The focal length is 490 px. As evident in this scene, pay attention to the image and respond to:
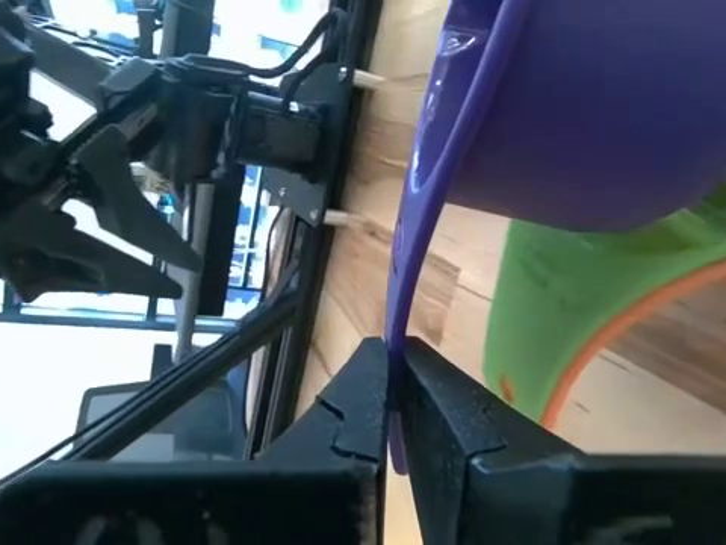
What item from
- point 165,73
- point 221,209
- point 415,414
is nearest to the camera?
point 415,414

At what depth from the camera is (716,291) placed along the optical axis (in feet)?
0.46

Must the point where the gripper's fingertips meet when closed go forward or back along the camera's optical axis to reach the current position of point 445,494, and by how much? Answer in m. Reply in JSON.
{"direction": "back", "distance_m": 0.040}

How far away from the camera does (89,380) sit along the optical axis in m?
3.14

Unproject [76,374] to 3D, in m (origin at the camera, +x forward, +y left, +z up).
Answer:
(3.111, 1.865, -0.664)

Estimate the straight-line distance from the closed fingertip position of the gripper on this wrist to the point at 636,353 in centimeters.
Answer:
9.7

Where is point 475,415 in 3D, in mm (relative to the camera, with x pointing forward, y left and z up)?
(70, -16, -20)

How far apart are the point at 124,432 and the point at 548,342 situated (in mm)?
387

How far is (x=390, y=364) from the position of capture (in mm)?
91

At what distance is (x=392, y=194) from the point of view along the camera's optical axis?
32.5cm

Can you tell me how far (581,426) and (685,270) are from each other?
0.323ft

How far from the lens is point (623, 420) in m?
0.16

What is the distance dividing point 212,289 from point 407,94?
56.6 centimetres

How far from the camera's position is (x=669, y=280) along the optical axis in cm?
9.9

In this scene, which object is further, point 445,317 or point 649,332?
point 445,317

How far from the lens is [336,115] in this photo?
1.222 feet

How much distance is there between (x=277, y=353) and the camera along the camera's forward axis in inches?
18.60

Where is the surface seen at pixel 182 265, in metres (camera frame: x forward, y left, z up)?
(0.243, 0.091, 0.003)

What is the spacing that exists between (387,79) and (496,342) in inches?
10.39

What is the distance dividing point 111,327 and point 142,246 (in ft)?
11.13

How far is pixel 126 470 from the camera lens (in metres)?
0.03

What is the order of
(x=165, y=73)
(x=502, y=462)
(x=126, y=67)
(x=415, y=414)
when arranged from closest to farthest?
(x=502, y=462) < (x=415, y=414) < (x=126, y=67) < (x=165, y=73)

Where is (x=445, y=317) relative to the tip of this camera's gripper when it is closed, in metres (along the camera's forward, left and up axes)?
(0.149, -0.036, -0.005)

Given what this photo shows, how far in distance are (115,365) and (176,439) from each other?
1.51 metres

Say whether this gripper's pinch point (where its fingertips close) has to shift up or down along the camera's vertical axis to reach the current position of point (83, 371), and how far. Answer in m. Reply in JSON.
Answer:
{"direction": "down", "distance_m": 0.629}

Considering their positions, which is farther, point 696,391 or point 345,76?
point 345,76
